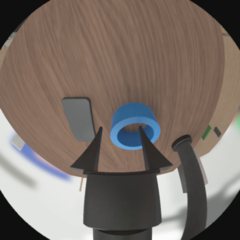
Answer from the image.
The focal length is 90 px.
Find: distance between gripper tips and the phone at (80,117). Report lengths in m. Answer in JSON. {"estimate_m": 0.109}
